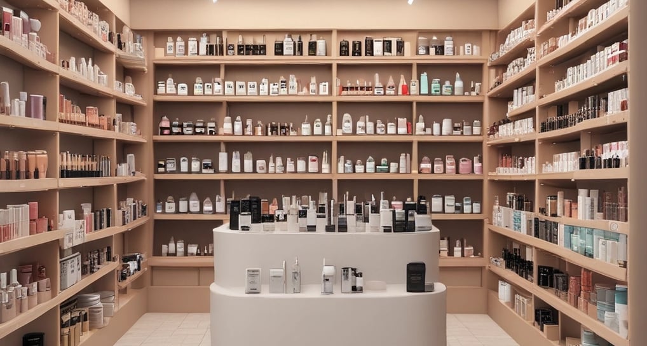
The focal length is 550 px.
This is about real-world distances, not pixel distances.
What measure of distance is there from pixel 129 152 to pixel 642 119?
631 cm

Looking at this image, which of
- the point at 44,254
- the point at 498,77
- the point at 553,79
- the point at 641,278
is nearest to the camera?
the point at 641,278

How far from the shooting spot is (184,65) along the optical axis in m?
8.07

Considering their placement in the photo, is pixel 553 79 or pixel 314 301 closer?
pixel 314 301

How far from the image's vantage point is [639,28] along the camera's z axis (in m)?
3.72

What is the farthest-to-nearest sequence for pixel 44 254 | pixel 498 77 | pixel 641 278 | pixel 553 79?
1. pixel 498 77
2. pixel 553 79
3. pixel 44 254
4. pixel 641 278

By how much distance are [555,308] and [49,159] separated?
16.9 feet

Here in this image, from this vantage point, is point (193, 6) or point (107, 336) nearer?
point (107, 336)

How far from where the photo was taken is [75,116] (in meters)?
5.35

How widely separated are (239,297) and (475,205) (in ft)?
13.9

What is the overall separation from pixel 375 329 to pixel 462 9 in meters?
4.90

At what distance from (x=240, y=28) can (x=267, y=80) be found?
2.67ft

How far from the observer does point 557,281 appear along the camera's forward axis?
5422mm

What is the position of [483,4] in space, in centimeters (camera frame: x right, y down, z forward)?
(224, -235, 775)

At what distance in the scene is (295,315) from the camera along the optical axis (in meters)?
4.87

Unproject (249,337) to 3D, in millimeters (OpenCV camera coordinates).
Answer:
(-651, 1444, 4871)

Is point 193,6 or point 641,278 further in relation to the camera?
point 193,6

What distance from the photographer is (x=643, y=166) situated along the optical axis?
3.69 meters

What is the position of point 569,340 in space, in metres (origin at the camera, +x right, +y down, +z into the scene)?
(2.33, 1.59, 5.26)

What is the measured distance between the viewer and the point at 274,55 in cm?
790

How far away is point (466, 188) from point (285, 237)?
3.97 meters

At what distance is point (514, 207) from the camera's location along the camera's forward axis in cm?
670

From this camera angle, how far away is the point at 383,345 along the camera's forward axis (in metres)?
4.88
